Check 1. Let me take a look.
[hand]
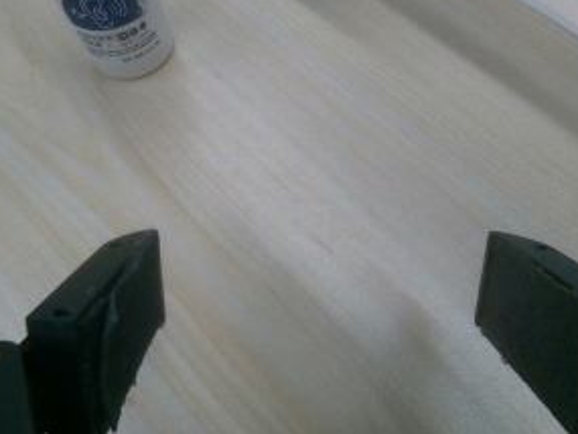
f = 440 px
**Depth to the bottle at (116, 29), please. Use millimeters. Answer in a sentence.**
The bottle at (116, 29) sits about 139 millimeters away.

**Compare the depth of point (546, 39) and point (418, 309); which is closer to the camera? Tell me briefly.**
Looks like point (418, 309).

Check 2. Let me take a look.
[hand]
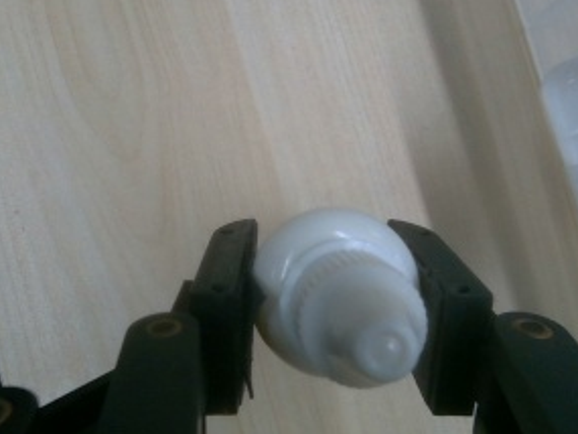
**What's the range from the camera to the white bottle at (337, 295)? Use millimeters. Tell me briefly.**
69 millimeters.

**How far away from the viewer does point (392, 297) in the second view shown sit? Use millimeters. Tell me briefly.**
Approximately 67 millimeters.

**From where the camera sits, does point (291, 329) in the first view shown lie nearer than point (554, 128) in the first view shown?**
yes

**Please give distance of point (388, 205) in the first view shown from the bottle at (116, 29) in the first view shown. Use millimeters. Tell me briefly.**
Just about 103 millimeters.

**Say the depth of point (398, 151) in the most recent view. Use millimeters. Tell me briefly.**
Close to 161 millimeters.

